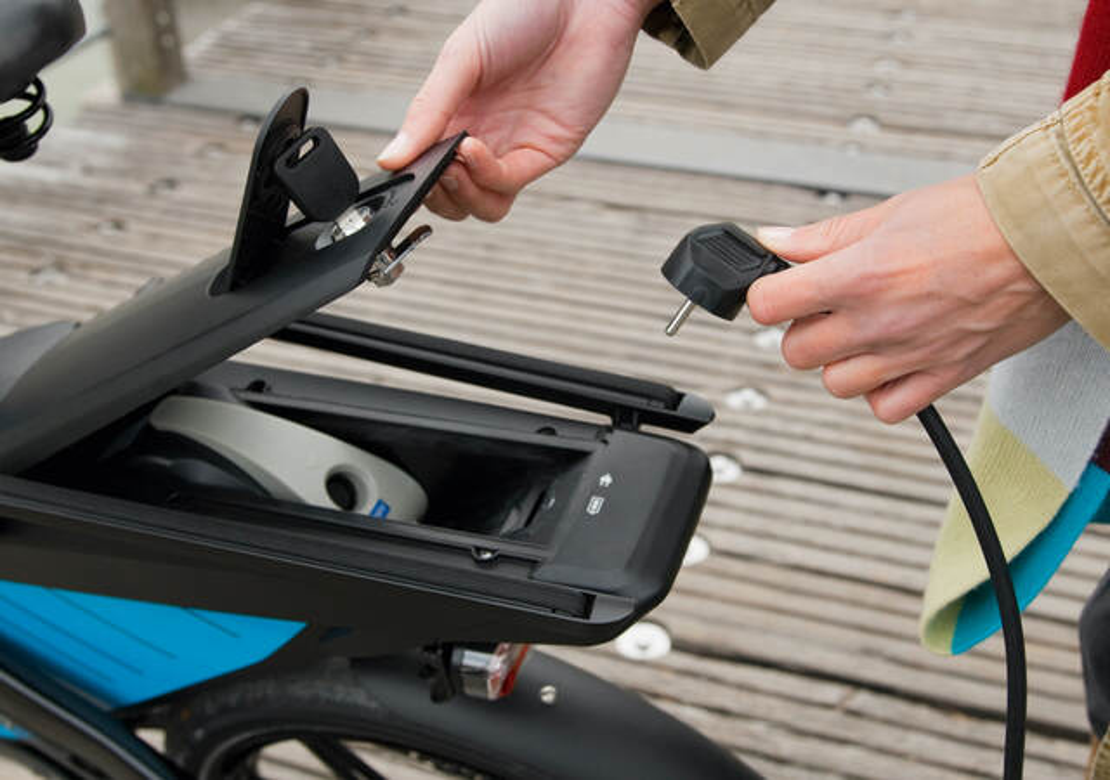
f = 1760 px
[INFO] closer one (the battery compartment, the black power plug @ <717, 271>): the black power plug
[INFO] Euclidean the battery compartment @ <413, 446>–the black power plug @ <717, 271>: 15.7 centimeters
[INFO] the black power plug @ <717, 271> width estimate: 4.2 centimeters
